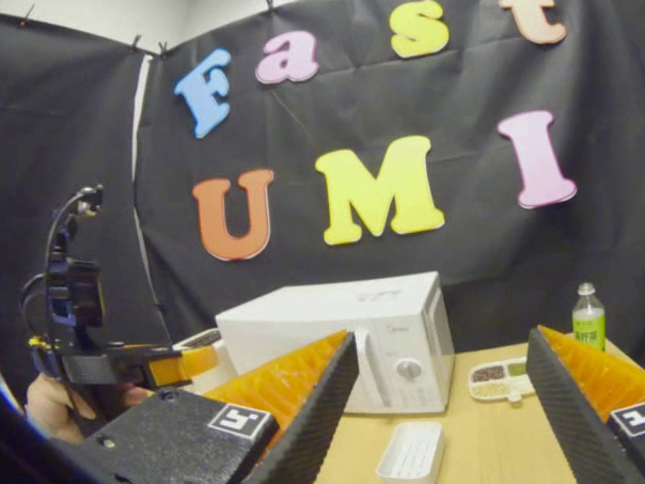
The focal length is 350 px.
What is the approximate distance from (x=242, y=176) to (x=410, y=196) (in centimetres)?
52.6

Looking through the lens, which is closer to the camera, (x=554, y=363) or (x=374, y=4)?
(x=554, y=363)

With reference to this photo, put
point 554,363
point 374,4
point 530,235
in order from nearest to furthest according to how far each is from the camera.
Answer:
point 554,363
point 530,235
point 374,4

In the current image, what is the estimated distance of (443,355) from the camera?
1.968 ft

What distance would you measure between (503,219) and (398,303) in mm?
471

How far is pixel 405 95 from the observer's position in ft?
2.981

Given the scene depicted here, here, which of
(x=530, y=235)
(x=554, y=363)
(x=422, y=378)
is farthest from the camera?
(x=530, y=235)

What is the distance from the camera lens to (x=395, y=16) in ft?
2.967

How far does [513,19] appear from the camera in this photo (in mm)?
765

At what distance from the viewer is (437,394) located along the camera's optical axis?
49.9 cm

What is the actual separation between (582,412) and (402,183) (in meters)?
0.911

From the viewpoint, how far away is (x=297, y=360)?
131 millimetres

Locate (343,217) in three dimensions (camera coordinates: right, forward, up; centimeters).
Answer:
(5.9, 98.6, 7.9)

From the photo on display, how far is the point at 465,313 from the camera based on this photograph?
87.5 centimetres

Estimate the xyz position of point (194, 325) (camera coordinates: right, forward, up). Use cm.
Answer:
(-46.6, 113.1, -33.3)

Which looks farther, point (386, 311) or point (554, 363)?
point (386, 311)

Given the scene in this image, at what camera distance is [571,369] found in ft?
0.307

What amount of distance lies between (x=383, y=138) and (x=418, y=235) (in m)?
0.333

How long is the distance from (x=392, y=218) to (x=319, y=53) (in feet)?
2.198

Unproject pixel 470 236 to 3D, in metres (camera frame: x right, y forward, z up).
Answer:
(0.394, 0.860, 0.011)

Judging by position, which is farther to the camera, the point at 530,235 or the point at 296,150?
the point at 296,150

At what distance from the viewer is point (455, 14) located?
2.759 feet

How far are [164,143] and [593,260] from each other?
150.3cm
